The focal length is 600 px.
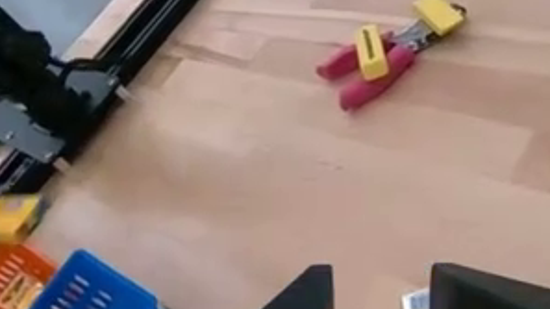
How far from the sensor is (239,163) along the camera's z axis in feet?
1.778

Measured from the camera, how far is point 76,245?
58.8 centimetres

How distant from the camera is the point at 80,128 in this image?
2.254 feet

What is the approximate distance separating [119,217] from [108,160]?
9.1cm

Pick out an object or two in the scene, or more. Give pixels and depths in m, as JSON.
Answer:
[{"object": "small yellow block", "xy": [439, 15], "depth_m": 0.503}]

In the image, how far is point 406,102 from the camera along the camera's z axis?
0.488 m

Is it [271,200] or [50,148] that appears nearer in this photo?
[271,200]

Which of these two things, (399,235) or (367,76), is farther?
(367,76)

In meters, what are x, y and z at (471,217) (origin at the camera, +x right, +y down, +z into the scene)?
(0.132, 0.042, 0.392)

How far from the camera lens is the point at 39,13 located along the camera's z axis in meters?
3.302

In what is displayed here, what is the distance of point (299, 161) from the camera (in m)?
0.507

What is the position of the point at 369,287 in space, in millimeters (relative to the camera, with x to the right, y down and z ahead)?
(64, 90, 399)

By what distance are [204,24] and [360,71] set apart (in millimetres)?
284

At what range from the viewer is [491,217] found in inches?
15.13

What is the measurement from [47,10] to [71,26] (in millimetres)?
365

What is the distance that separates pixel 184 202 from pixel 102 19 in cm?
41.6

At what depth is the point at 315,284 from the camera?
0.306 feet

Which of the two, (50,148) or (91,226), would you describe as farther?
(50,148)
